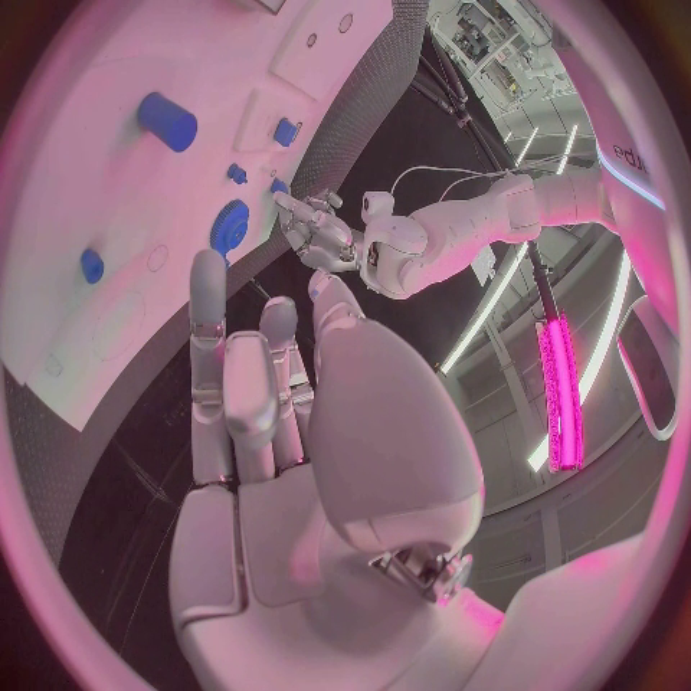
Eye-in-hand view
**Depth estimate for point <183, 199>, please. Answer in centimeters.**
11.9 cm

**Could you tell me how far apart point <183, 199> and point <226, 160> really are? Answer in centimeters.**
5.3 cm

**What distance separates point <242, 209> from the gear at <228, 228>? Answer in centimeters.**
2.7 cm

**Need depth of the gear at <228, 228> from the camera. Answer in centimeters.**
19.5 cm

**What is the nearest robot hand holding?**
The nearest robot hand is open and isn't holding anything.

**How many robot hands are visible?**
There are two robot hands visible.

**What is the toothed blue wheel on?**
The toothed blue wheel is on the white work surface.

